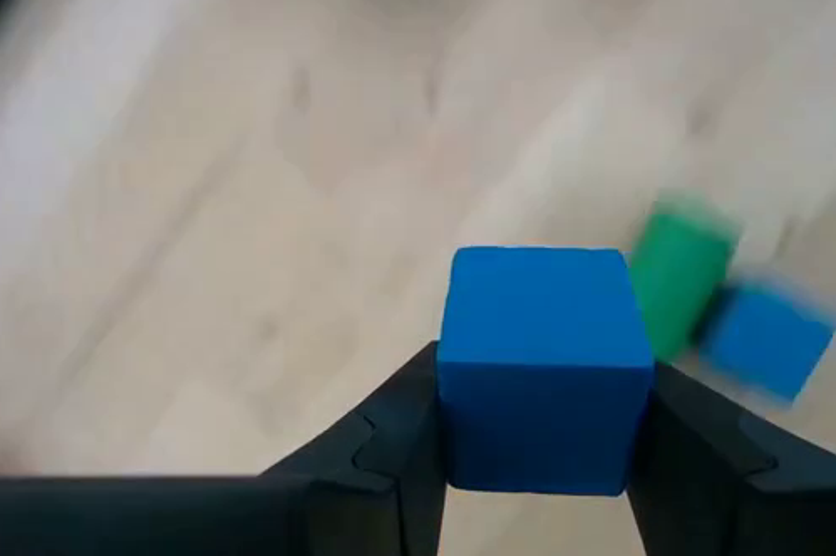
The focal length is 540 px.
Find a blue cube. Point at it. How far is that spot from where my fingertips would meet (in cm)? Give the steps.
Where the fingertips would meet: at (525, 375), depth ~ 11.0 cm
Blue cube: at (543, 347), depth ~ 7.8 cm
Forward = object depth - fingertip depth = 7.8 - 11.0 = -3.2 cm
Right of the fingertips ~ 0.0 cm
Down from the fingertips ~ -0.9 cm
Total distance = sqrt(forward**2 + right**2 + down**2) = sqrt((-3.2)**2 + 0.0**2 + (-0.9)**2) = 3.3 cm
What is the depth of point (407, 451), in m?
0.066
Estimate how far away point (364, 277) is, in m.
0.215
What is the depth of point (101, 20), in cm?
22.3
